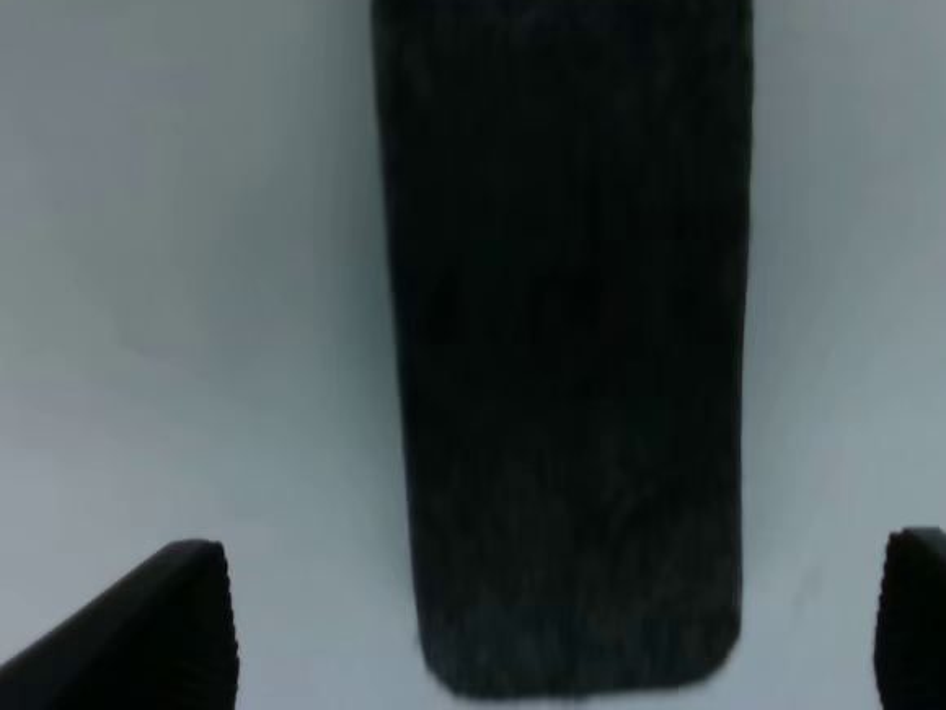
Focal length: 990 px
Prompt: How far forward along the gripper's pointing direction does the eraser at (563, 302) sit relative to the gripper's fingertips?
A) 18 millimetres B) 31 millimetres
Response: B)

